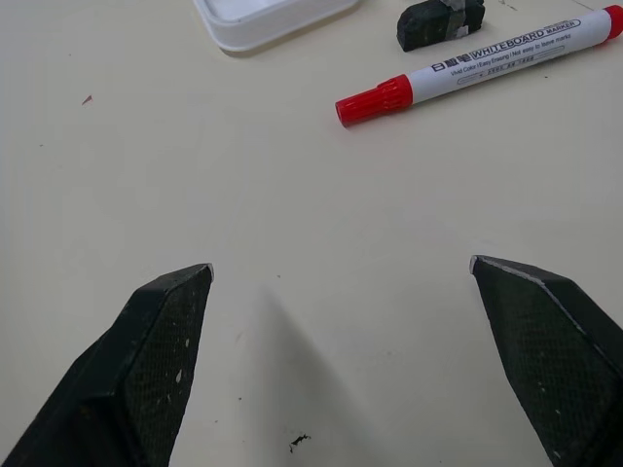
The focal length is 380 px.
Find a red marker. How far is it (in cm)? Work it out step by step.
Location: (476, 64)
Edge pixels: (476, 50), (486, 80)
Size in pixels = sqrt((486 - 476)^2 + (80 - 50)^2) = 32 px
Actual size: about 1.3 cm
Distance = focal length * actual size / size in pixels = 380 * 1.3 / 32 = 15.4 cm
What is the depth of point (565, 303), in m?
0.07
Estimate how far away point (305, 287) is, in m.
0.13
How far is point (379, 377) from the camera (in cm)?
11.3
